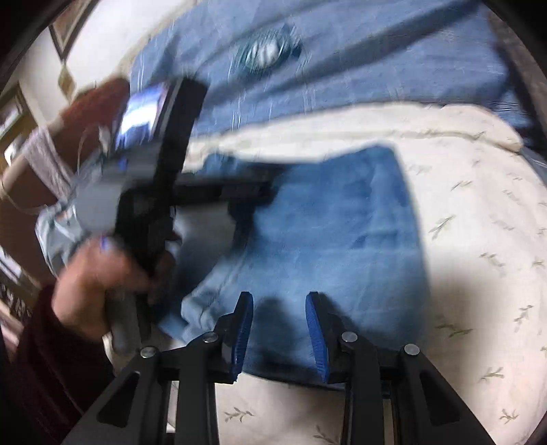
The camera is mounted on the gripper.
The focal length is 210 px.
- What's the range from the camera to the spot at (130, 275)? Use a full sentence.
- The spot at (130, 275) sits 10.9 centimetres from the camera.
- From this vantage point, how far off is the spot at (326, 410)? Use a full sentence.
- The spot at (326, 410) lies at roughly 9.6 centimetres from the camera.
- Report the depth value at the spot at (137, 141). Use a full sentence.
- From the viewpoint of this photo, the spot at (137, 141) is 10.5 centimetres away.
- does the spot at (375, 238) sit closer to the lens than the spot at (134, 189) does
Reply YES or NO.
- NO
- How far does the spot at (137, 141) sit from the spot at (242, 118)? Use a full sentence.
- The spot at (242, 118) and the spot at (137, 141) are 33.4 centimetres apart.
